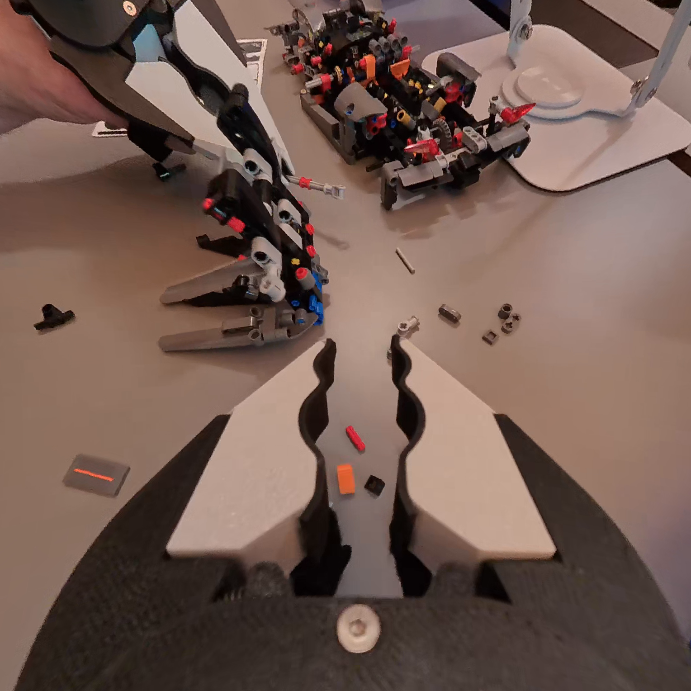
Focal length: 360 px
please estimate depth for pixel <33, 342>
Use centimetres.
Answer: About 25.6 cm.
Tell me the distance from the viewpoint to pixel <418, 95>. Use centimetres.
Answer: About 30.0 cm.
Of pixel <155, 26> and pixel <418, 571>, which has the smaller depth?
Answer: Pixel <418, 571>.
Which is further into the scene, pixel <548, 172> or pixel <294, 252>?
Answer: Pixel <548, 172>.
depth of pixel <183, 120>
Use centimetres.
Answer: About 23.9 cm.
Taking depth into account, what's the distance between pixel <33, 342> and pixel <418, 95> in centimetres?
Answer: About 33.2 cm.
